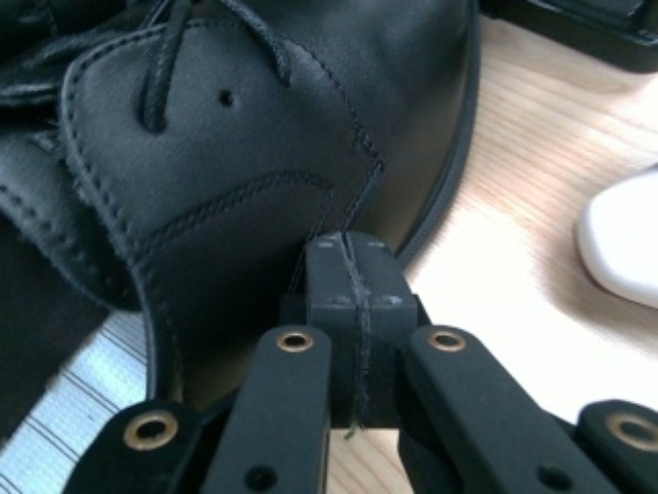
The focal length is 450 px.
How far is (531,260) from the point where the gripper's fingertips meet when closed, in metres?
0.08

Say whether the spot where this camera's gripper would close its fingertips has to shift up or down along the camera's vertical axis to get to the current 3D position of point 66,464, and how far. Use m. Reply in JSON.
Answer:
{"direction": "down", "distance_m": 0.067}

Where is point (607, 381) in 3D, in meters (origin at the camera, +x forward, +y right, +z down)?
(0.137, 0.083, 0.040)

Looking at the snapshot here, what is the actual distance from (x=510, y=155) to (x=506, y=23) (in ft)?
0.21

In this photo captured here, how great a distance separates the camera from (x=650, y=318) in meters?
0.14

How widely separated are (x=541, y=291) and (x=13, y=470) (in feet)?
0.63

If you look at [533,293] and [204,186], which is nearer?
[204,186]

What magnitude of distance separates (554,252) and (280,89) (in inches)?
4.39

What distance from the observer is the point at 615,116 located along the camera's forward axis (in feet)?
0.55

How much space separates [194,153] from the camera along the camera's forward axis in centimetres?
7.8

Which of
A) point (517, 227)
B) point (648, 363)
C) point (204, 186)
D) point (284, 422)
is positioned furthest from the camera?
point (517, 227)

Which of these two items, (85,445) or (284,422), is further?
(85,445)

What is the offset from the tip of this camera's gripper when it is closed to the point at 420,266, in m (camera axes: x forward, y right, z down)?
(0.045, 0.029, -0.002)

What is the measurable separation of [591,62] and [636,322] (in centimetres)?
10.3

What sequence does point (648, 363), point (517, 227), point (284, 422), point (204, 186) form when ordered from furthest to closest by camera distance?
point (517, 227)
point (648, 363)
point (204, 186)
point (284, 422)

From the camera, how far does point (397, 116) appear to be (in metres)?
0.12

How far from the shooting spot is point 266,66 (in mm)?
89

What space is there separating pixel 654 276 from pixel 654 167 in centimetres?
3.4

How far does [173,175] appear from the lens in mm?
76

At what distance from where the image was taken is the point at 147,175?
73mm

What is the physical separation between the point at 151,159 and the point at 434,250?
11.0 cm

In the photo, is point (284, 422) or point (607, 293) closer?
point (284, 422)

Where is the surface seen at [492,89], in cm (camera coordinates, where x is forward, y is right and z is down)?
(18.1, 6.5, -6.3)

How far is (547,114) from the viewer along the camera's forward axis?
0.568 feet

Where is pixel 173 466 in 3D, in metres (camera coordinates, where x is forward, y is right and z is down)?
(0.051, -0.018, 0.026)

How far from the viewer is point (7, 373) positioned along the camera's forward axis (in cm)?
15.0

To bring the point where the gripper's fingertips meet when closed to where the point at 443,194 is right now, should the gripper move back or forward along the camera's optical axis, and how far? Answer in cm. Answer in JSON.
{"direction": "forward", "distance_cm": 5.1}
